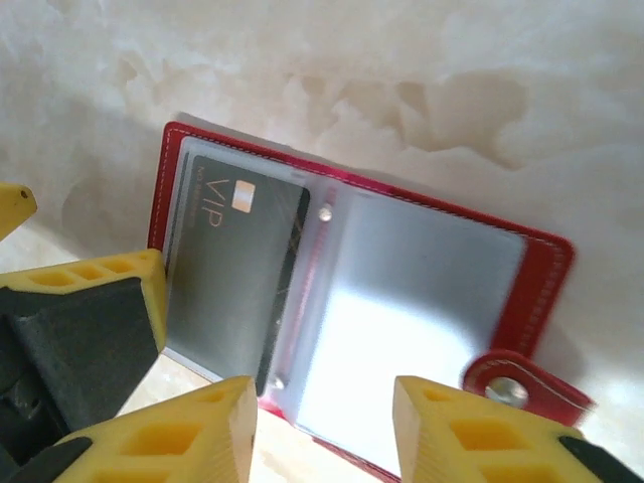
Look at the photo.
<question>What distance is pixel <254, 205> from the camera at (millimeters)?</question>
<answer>About 150 mm.</answer>
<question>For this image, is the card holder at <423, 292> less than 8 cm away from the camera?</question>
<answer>No</answer>
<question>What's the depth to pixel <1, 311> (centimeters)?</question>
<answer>It's about 10 cm away.</answer>
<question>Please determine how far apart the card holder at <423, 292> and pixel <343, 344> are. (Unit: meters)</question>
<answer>Roughly 0.04 m.</answer>
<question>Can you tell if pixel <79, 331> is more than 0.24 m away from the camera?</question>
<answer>No</answer>
